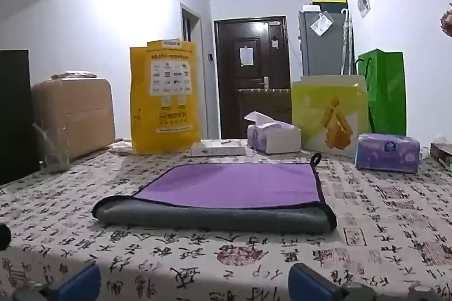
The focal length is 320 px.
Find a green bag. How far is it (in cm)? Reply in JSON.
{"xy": [381, 69], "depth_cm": 65.0}
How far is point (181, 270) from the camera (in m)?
0.287
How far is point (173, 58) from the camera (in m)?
0.796
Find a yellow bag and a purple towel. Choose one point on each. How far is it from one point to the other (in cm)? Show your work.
Yellow bag: at (165, 125), depth ≈ 84.9 cm
Purple towel: at (195, 185), depth ≈ 53.7 cm
Offset across the image ≈ 18.8 cm
Depth offset = 84.9 − 53.7 = 31.2 cm
Distance = √(offset across the image² + depth offset²) = √(18.8² + 31.2²) = 36.4 cm
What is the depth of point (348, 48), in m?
2.856
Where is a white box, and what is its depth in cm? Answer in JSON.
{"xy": [269, 135], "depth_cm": 75.8}
